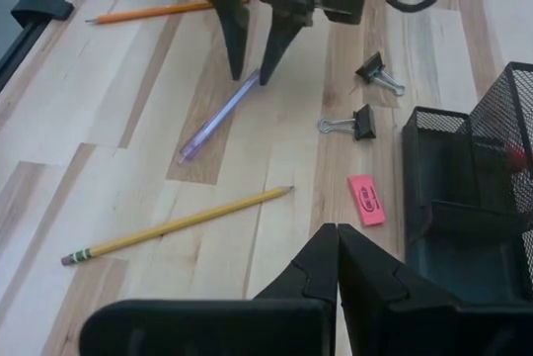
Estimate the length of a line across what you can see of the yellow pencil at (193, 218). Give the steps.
Actual size: about 19.2 cm
Endpoints: (61, 262), (291, 187)
Size in the image = sqrt((291 - 61)^2 + (262 - 187)^2) = 242 px
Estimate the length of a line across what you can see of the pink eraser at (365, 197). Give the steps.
Actual size: about 4.8 cm
Endpoints: (358, 175), (375, 224)
Size in the image = sqrt((375 - 358)^2 + (224 - 175)^2) = 52 px
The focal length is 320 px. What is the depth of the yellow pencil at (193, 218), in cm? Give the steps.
Distance = focal length * actual size / size in the image = 320 * 19.2 / 242 = 25.4 cm
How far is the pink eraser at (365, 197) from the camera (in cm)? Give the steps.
Distance = focal length * actual size / size in the image = 320 * 4.8 / 52 = 29.5 cm
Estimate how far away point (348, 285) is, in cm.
8.5
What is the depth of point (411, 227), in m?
0.274
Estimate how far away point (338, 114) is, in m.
0.337
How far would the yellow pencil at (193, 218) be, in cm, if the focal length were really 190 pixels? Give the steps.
Distance = focal length * actual size / size in the image = 190 * 19.2 / 242 = 15.1 cm
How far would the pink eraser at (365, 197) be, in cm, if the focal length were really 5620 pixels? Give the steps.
Distance = focal length * actual size / size in the image = 5620 * 4.8 / 52 = 518.8 cm
